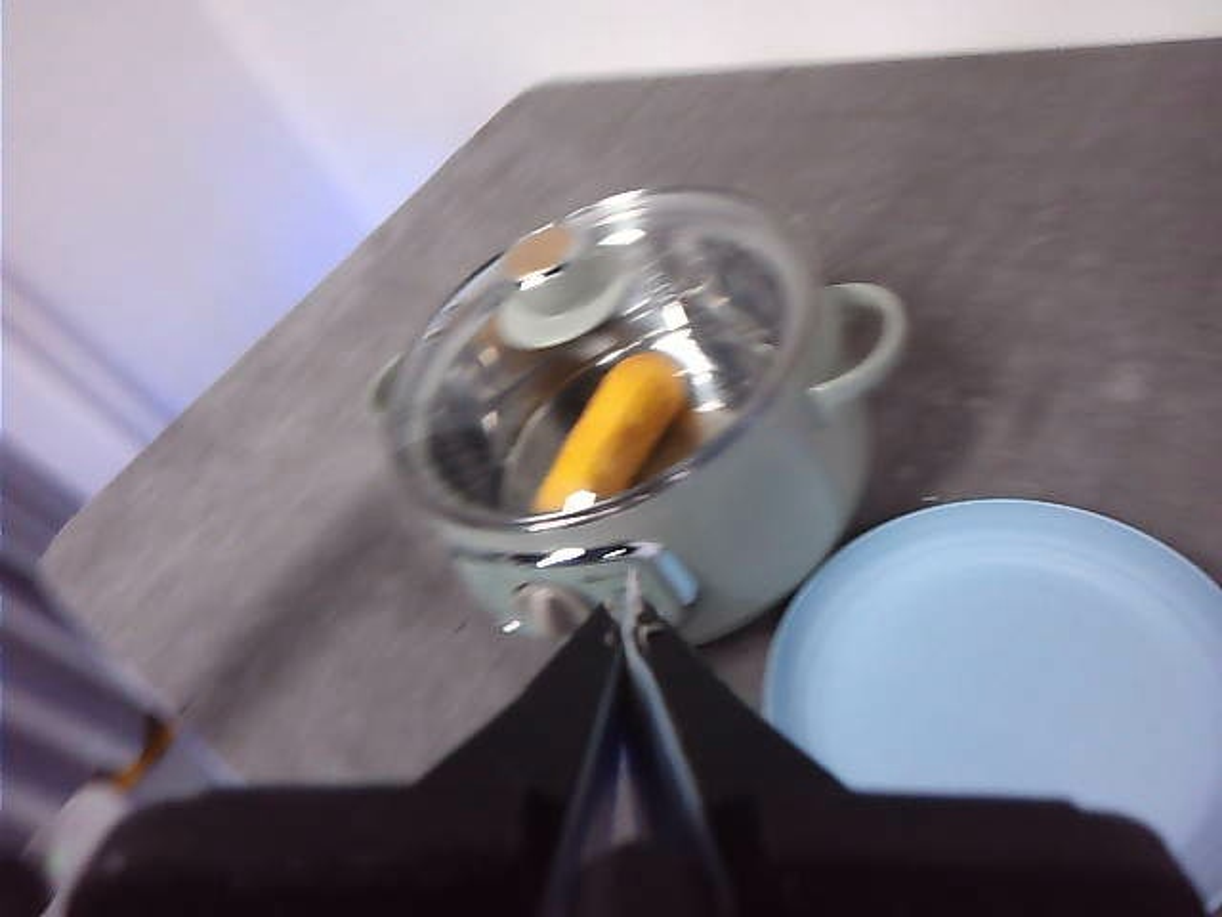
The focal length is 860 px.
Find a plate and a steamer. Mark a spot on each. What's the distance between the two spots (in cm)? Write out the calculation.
Plate: pixel (993, 660), depth ≈ 39.1 cm
Steamer: pixel (640, 440), depth ≈ 47.9 cm
Difference across the image ≈ 18.8 cm
Depth difference = 47.9 - 39.1 = 8.8 cm
Distance = sqrt(difference across the image^2 + depth difference^2) = sqrt(18.8^2 + 8.8^2) = 20.8 cm
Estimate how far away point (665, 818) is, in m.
0.09
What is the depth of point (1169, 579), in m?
0.37
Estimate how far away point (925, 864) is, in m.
0.05
